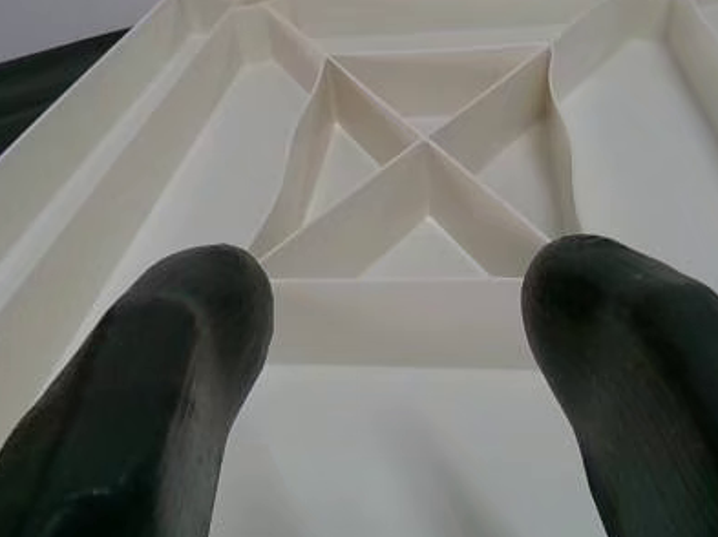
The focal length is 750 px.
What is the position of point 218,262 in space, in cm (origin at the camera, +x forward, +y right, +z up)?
(9.3, -1.8, 0.1)

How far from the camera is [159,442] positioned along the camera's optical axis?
0.061m

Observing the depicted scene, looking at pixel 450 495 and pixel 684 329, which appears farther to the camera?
pixel 450 495

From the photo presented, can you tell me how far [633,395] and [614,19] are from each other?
29.9 centimetres

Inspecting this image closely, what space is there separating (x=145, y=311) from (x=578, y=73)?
11.06 inches

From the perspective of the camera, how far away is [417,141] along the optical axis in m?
0.253

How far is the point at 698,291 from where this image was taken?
0.077 meters

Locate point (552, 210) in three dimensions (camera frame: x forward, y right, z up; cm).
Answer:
(24.9, 6.4, 1.9)

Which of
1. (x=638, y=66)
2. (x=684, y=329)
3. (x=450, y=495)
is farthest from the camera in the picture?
(x=638, y=66)

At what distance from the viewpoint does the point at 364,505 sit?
0.163 m

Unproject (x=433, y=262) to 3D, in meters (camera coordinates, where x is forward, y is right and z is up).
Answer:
(0.238, 0.023, 0.002)

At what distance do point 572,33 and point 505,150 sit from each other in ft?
0.237

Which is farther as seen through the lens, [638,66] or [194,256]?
[638,66]

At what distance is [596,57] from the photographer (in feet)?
1.073

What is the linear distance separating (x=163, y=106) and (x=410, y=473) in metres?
0.222

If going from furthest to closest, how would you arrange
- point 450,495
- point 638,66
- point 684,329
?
point 638,66 → point 450,495 → point 684,329

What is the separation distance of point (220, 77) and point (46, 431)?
336 mm

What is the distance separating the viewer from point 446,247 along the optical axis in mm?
244

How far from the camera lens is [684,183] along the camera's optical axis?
251mm

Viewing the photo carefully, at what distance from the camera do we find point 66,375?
0.229ft

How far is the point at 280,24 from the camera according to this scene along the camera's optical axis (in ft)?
1.271
